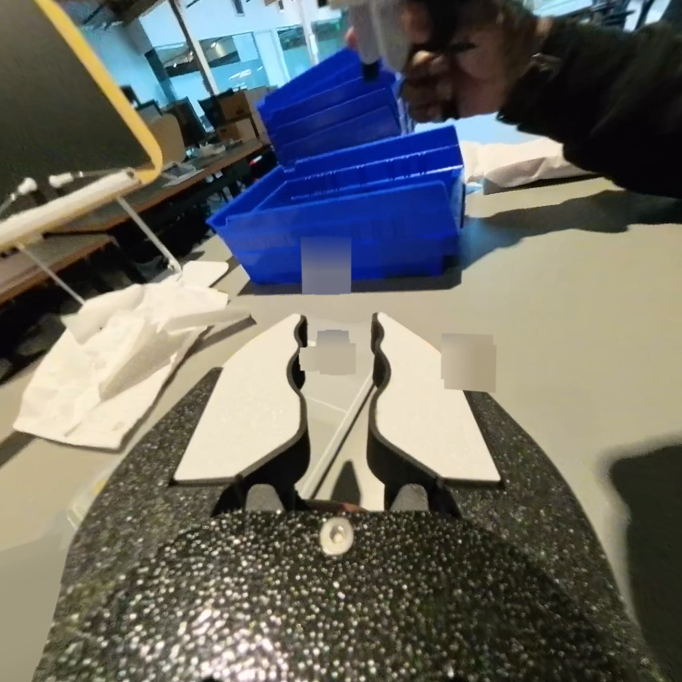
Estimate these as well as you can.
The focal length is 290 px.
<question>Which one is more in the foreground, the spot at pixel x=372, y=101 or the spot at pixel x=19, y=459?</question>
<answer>spot at pixel x=19, y=459</answer>
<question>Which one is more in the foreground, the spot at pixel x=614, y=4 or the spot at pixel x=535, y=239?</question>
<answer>spot at pixel x=535, y=239</answer>
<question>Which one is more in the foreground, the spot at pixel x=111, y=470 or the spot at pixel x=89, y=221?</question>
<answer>spot at pixel x=111, y=470</answer>
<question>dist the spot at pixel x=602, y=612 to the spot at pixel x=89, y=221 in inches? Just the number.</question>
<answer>80.1</answer>
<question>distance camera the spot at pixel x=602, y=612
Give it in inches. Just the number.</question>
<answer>1.7</answer>
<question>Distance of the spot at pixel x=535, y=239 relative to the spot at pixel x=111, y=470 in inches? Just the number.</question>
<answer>18.6</answer>
